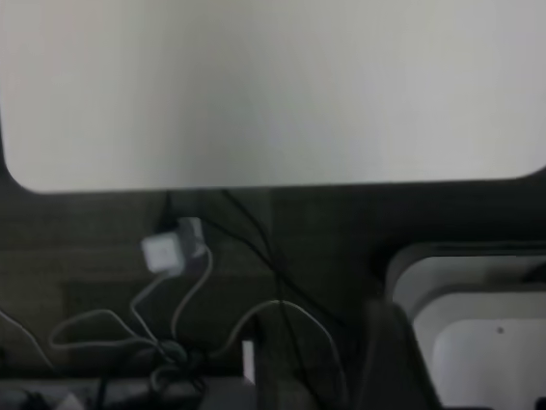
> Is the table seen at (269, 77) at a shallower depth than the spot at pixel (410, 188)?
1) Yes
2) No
1
